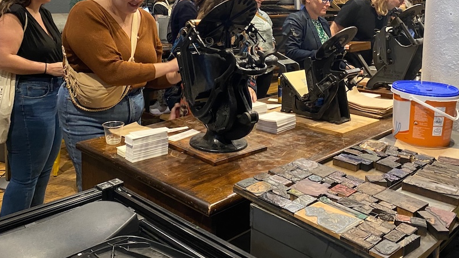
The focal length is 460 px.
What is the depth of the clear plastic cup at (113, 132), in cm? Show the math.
Edge pixels: (113, 120), (113, 145)
Physical span ≈ 9.8 cm
Span in the image = 145 - 120 = 25 px
Distance = focal length × physical span / span in the image = 460 × 9.8 / 25 = 180.3 cm
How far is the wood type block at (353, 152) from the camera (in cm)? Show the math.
Edge pixels: (344, 149), (362, 154)
Physical span ≈ 6.4 cm
Span in the image = √((362 - 344)² + (154 - 149)²) = 19 px
Distance = focal length × physical span / span in the image = 460 × 6.4 / 19 = 154.9 cm
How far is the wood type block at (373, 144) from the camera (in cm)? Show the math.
Edge pixels: (362, 142), (386, 148)
Physical span ≈ 8.8 cm
Span in the image = √((386 - 362)² + (148 - 142)²) = 25 px
Distance = focal length × physical span / span in the image = 460 × 8.8 / 25 = 161.9 cm
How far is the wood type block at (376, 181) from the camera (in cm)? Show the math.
Edge pixels: (365, 176), (387, 182)
Physical span ≈ 6.6 cm
Span in the image = √((387 - 365)² + (182 - 176)²) = 23 px
Distance = focal length × physical span / span in the image = 460 × 6.6 / 23 = 132.0 cm
